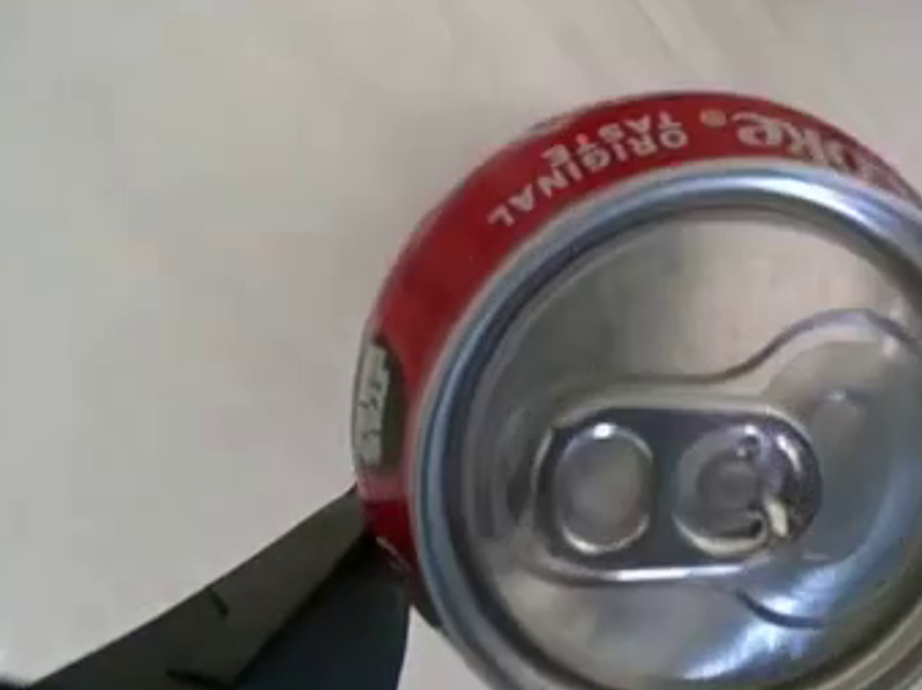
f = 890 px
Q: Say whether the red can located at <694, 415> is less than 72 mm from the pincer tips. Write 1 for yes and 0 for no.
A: 1
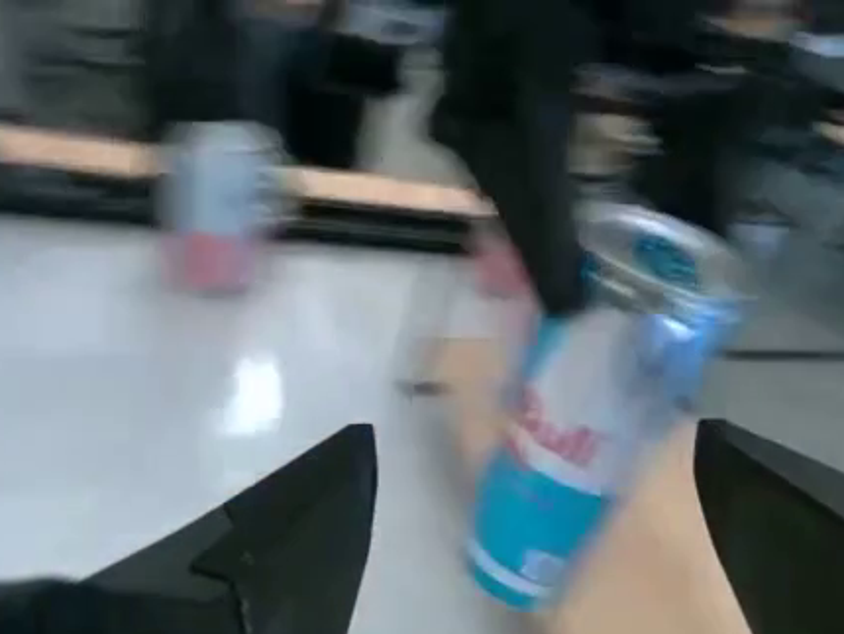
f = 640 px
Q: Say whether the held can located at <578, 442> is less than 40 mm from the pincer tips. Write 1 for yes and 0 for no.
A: 0
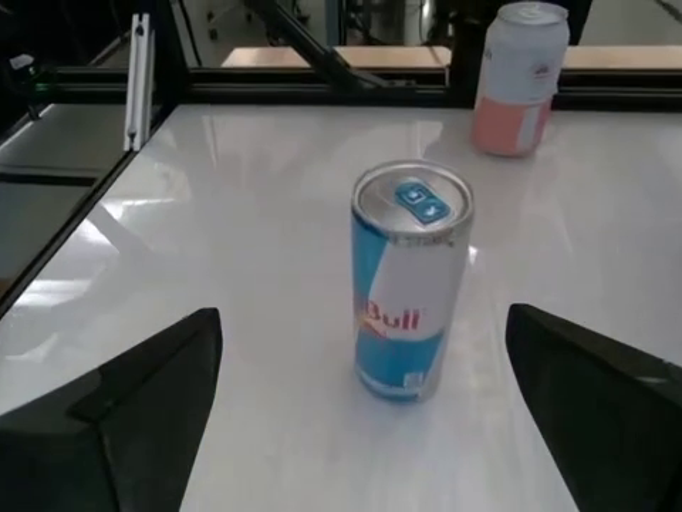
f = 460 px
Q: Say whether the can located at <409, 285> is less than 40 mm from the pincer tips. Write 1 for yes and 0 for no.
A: 0
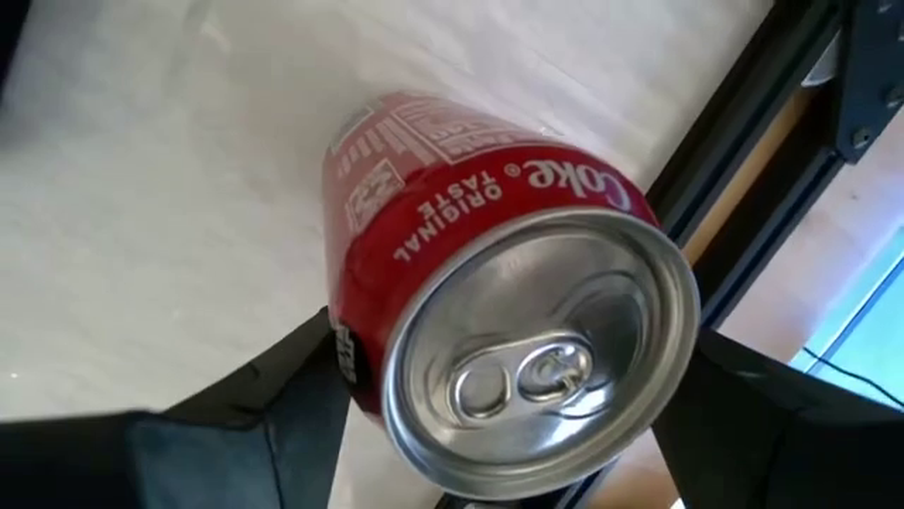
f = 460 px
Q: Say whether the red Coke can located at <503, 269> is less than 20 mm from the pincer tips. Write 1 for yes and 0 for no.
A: 0
